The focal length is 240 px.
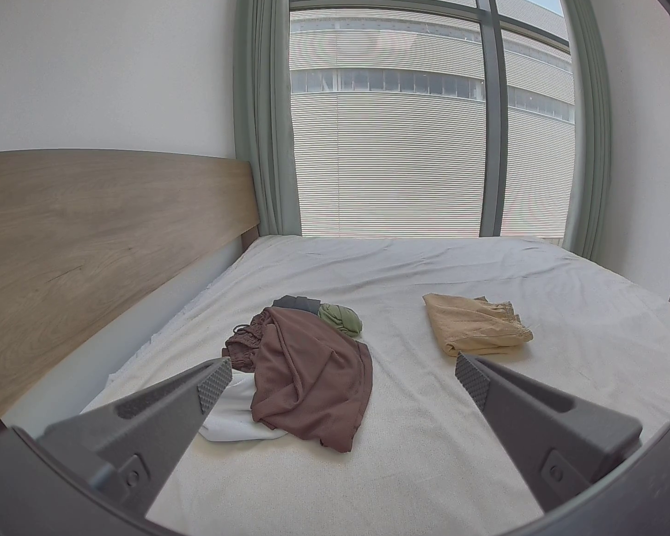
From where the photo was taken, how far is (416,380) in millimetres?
460

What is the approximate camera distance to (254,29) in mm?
957

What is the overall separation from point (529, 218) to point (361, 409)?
1845 millimetres

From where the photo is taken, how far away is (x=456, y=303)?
63.7 cm

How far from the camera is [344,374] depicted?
448 mm

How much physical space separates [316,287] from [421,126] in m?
1.28

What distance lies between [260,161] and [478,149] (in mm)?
1481

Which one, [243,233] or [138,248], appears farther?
[243,233]

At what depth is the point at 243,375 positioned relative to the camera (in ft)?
1.25

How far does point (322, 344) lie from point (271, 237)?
3.528ft

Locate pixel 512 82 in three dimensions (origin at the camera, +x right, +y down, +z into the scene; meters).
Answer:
(1.257, -1.271, 1.119)

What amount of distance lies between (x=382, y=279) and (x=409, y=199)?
0.86 meters

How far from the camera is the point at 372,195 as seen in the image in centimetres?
150.5

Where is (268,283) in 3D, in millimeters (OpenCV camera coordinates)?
(-241, 60, 853)

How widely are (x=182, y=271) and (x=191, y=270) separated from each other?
6.3 centimetres

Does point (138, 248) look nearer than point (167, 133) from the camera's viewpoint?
Yes

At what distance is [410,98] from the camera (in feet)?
4.19

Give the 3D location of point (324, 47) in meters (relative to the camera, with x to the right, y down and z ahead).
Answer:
(-0.078, -1.417, 1.162)

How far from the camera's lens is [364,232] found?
1.58m

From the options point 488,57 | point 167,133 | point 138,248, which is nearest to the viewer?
point 138,248

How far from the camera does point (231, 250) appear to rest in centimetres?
113.7

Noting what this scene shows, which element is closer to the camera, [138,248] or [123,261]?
[123,261]

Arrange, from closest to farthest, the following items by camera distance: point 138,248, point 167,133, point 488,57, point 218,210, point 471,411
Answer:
point 471,411, point 138,248, point 167,133, point 218,210, point 488,57
